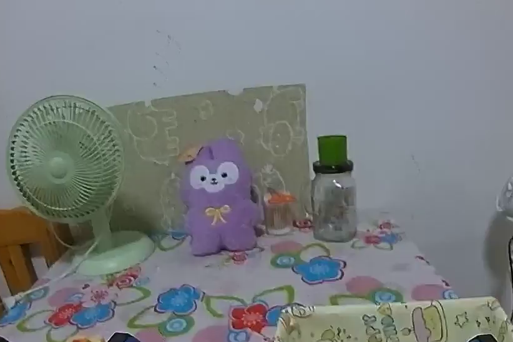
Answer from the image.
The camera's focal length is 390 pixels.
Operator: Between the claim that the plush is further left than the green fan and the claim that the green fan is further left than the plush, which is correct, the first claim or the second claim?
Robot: the second claim
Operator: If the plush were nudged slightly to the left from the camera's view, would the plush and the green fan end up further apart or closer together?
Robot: closer together
